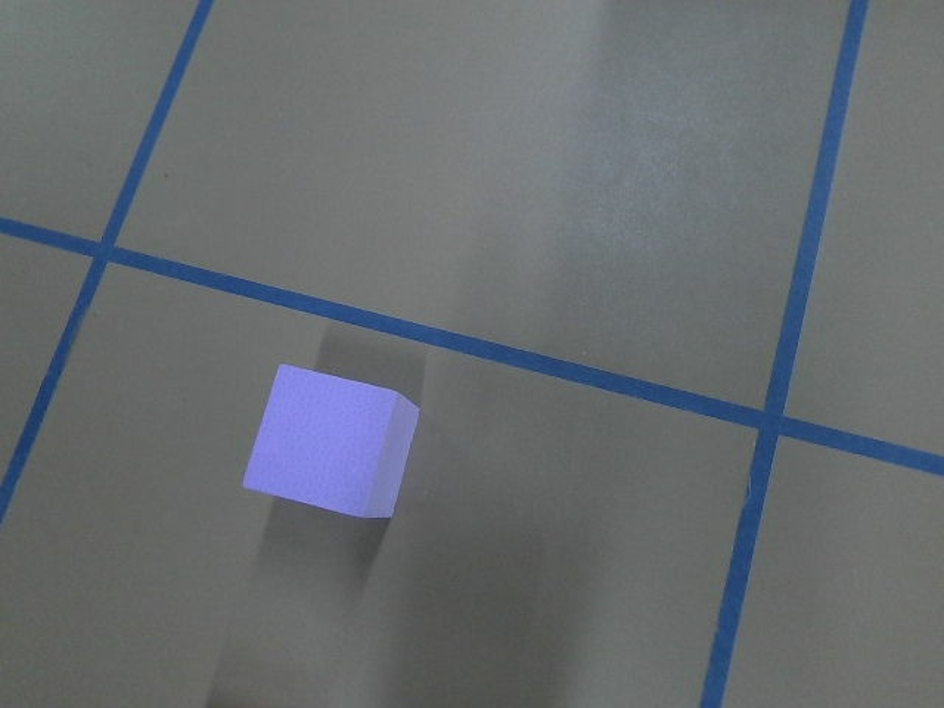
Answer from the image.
Prompt: Would the purple block go between two walls 200 millimetres apart?
A) Yes B) No
Response: A

Prompt: In this picture, how far from the camera is the purple block?
A) 165 millimetres B) 619 millimetres C) 319 millimetres
Response: C

